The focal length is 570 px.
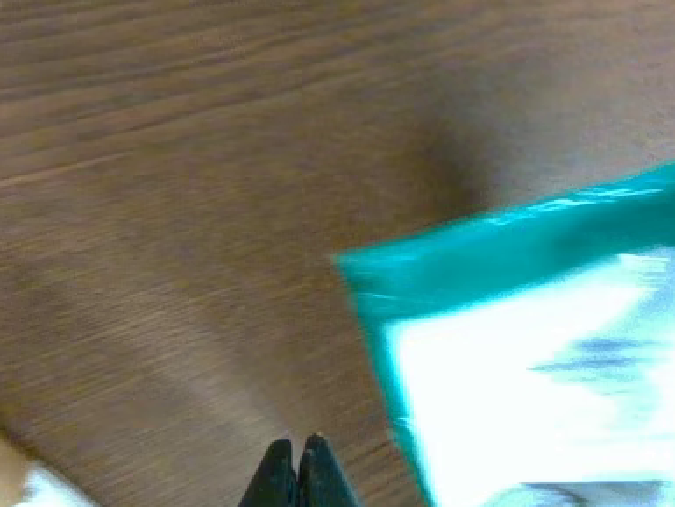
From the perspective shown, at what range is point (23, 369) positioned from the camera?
0.565 ft

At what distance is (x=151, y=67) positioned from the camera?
0.179 m

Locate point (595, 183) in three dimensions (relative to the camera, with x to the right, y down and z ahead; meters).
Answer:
(0.111, -0.030, 0.254)

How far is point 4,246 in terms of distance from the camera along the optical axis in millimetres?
167

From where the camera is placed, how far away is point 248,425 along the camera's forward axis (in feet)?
0.665

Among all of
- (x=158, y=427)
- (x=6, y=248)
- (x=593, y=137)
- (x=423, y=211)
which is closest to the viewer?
(x=6, y=248)

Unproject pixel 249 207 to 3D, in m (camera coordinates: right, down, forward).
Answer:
(-0.031, -0.016, 0.196)

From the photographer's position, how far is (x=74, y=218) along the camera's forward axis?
17.4cm

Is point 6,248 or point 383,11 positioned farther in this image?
point 383,11

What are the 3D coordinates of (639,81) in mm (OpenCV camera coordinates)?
(132, -75, 259)

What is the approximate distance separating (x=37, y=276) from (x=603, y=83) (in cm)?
23.6

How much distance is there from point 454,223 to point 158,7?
13.2cm

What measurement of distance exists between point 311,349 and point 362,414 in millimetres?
35

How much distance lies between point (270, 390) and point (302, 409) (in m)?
0.015

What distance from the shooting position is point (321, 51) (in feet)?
0.660

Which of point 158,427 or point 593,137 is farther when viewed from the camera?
point 593,137

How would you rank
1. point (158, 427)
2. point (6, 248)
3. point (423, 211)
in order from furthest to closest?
point (423, 211) → point (158, 427) → point (6, 248)

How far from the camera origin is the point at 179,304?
7.46 inches

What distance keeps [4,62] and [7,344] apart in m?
0.085

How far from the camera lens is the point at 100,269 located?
179 millimetres

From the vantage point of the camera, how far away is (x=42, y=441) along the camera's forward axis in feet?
0.578

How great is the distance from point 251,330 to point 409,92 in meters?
0.106
